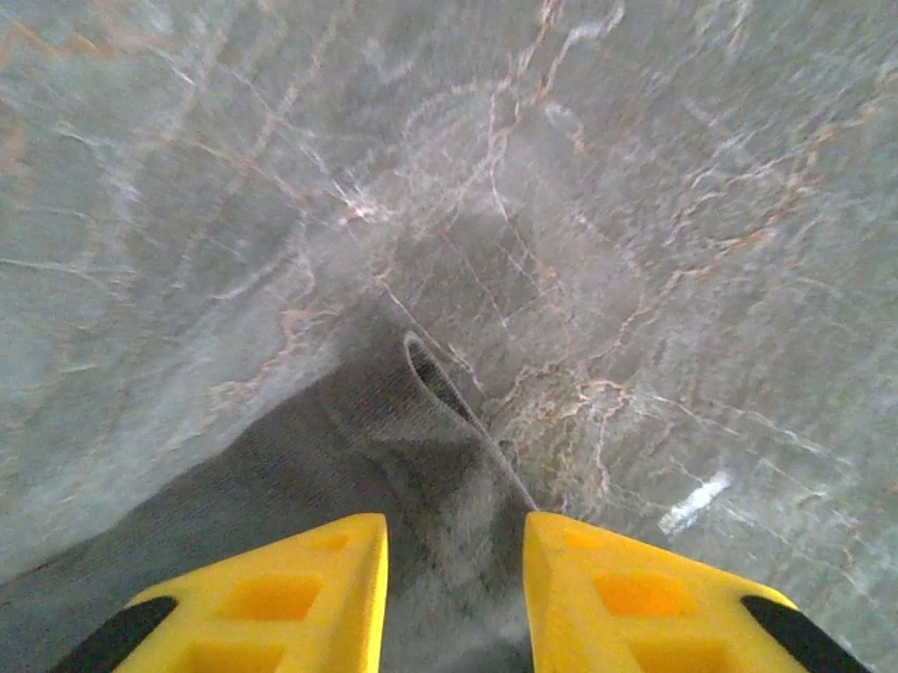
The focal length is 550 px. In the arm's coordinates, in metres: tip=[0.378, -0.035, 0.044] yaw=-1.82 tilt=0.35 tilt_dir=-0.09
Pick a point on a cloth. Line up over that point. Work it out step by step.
Cloth: at (385, 438)
Spot straight below the gripper: (464, 472)
Offset right in the image: about -0.018 m
Offset up in the image: about 0.007 m
Image right, in the arm's axes = (cos(yaw), sin(yaw)) = (cos(-1.82), sin(-1.82)) = (-0.247, -0.969)
Image up, in the arm's axes = (-sin(yaw), cos(yaw)) = (0.969, -0.247)
Move = offset right * image right + offset up * image up = -0.018 * (-0.247, -0.969) + 0.007 * (0.969, -0.247) = (0.011, 0.016) m
Target = tip + move = (0.378, -0.035) + (0.011, 0.016) = (0.389, -0.019) m
Distance to move = sqrt(0.011^2 + 0.016^2) = 0.019 m
Lined up already (within 0.02 m)? 0.019 < 0.02, so yes
